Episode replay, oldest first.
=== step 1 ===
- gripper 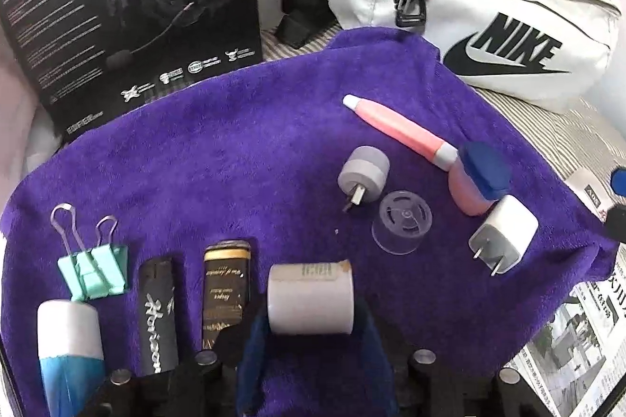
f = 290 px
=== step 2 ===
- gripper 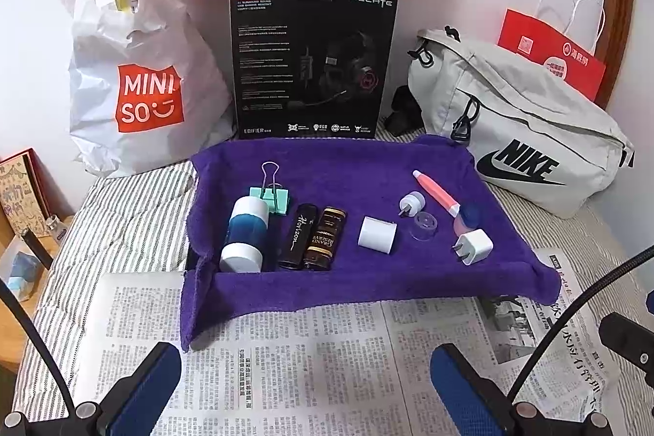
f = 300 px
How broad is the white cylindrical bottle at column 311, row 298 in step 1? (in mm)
31mm
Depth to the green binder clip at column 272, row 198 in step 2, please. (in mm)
312mm
